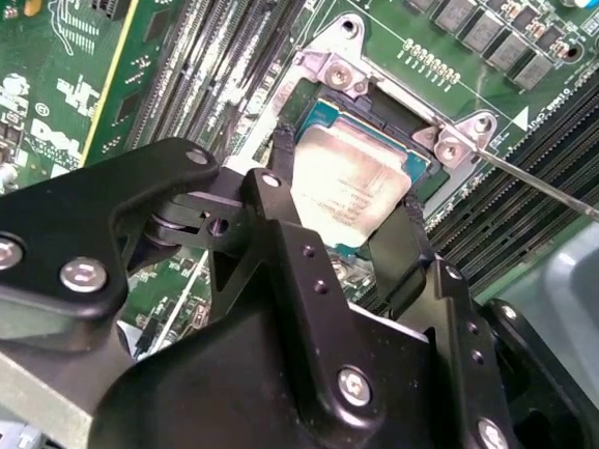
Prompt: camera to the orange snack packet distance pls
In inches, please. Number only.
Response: no orange snack packet in view

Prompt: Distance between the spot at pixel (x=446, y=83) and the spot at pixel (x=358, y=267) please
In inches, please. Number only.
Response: 3.2

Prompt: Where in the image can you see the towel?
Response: can't see any towel

